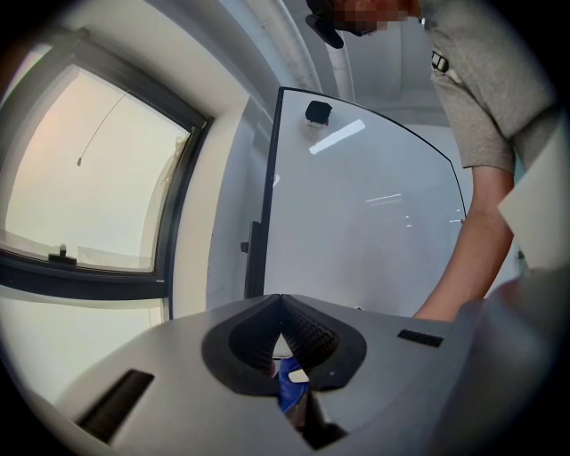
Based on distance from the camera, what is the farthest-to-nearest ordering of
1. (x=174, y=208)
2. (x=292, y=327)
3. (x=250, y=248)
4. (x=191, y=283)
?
(x=174, y=208) → (x=191, y=283) → (x=250, y=248) → (x=292, y=327)

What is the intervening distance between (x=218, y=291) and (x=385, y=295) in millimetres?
483

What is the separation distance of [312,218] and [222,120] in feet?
2.215

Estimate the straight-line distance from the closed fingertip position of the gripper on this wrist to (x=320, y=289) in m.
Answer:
0.212

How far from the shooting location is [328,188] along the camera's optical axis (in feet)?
1.088

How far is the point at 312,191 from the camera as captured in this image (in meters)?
0.326

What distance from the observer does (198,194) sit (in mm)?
442

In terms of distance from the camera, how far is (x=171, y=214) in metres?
0.460

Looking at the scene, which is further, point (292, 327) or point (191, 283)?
point (191, 283)

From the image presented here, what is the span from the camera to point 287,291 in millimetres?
279

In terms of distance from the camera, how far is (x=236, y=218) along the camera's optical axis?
1.423 ft

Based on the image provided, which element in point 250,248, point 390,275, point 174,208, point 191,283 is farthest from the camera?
point 174,208

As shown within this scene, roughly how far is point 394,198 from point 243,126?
2.038 ft

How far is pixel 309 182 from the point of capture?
329mm

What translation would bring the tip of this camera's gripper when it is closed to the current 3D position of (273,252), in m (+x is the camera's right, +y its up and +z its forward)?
(-0.031, -0.001, 0.181)

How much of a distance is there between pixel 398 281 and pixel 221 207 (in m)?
0.578

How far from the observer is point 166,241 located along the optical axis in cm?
43.6

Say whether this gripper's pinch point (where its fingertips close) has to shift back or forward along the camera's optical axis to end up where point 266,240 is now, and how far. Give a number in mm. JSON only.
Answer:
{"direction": "forward", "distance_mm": 181}

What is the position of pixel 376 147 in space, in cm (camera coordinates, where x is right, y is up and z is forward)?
(33.0, 29.0, 38.4)

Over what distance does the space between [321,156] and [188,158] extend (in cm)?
59.7

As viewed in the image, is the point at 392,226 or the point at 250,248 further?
the point at 392,226

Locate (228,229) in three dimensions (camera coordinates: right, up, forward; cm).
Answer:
(-17.6, -0.5, 40.3)

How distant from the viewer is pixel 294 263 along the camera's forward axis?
0.292 m

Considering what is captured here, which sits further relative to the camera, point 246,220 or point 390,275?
point 246,220

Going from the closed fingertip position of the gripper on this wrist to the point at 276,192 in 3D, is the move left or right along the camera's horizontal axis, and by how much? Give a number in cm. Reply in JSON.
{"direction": "left", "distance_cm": 2.7}

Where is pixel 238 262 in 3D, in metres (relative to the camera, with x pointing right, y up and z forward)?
(-0.155, -0.116, 0.430)

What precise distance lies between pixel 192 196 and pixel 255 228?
36.8cm
